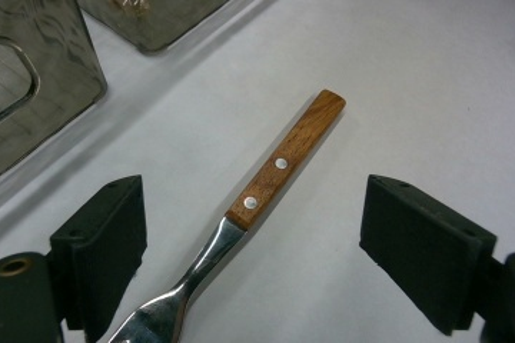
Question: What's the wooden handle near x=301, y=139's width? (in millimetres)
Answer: 14 millimetres

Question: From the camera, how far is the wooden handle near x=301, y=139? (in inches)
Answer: 6.4 inches

